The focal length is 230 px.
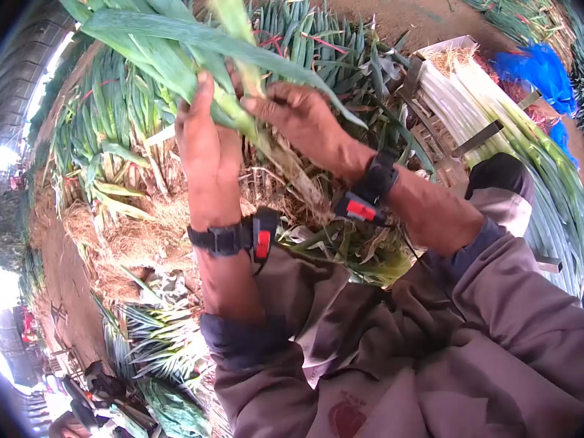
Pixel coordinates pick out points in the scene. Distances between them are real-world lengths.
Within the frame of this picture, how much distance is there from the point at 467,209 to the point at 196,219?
33.0cm

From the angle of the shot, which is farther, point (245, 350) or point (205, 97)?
point (245, 350)

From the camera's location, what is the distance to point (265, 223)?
0.263 metres

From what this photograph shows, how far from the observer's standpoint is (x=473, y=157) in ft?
1.539

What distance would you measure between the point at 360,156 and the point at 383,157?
27 millimetres

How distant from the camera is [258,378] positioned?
0.215 metres

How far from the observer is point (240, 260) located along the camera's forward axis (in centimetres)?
27.2

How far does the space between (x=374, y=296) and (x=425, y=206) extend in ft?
0.833

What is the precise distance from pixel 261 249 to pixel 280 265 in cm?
12.2

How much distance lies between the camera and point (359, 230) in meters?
0.675

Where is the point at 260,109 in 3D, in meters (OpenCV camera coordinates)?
(-0.040, -0.132, 0.248)

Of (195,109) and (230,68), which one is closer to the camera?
(195,109)

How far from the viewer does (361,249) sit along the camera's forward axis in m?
0.654

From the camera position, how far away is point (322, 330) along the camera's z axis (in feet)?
1.242

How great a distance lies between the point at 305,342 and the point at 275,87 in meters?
0.405

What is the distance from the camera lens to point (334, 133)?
0.786ft

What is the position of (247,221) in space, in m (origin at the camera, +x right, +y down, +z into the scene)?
(-0.054, 0.003, 0.271)

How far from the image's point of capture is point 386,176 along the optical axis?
0.237 metres

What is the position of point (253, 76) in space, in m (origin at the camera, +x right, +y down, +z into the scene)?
(-0.046, -0.161, 0.215)

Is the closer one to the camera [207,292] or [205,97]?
[205,97]

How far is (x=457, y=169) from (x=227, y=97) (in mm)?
657
